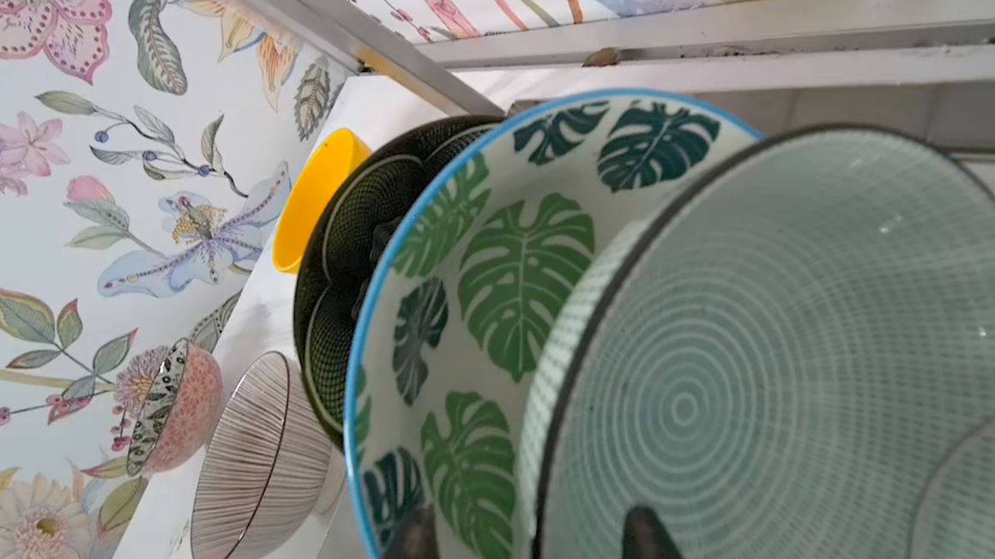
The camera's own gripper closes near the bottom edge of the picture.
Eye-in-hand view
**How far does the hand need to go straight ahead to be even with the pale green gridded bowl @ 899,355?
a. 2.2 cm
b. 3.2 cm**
b

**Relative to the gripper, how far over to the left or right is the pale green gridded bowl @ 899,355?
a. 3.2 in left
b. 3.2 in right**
b

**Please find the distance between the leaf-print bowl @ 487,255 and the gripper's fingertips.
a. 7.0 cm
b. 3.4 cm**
a

